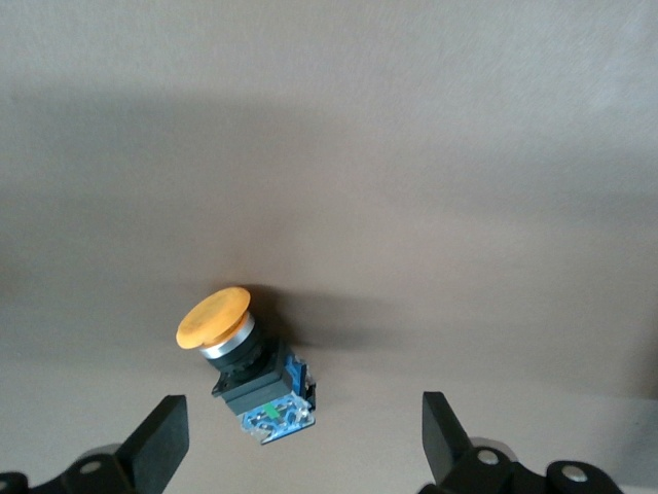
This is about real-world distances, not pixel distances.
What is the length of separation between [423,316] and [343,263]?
0.169ft

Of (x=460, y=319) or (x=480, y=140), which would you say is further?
(x=460, y=319)

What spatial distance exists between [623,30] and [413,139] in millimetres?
91

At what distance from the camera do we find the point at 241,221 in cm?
19.0

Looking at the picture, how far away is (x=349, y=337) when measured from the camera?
0.215 metres

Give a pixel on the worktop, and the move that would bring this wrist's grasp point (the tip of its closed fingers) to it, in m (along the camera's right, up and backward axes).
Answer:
[412, 155], offset (0.046, 0.105, -0.013)

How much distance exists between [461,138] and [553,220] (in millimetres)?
62

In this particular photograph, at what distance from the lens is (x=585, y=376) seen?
224 millimetres

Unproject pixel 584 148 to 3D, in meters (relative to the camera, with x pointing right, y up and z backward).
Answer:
(0.112, 0.046, -0.176)

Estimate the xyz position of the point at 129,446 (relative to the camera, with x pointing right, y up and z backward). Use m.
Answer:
(-0.059, -0.057, -0.115)

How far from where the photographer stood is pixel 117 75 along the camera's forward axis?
6.48 inches

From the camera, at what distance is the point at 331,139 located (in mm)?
175

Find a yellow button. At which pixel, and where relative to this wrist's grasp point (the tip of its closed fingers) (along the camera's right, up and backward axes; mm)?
[243, 355], offset (-32, 13, -23)

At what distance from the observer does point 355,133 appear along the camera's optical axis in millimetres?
174

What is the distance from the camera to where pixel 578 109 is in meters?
0.170

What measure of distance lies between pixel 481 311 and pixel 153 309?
172 mm

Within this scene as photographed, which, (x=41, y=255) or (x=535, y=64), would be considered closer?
(x=535, y=64)

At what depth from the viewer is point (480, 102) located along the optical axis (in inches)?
6.64

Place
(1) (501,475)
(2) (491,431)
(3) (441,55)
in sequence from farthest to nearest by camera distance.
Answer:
(2) (491,431) → (3) (441,55) → (1) (501,475)
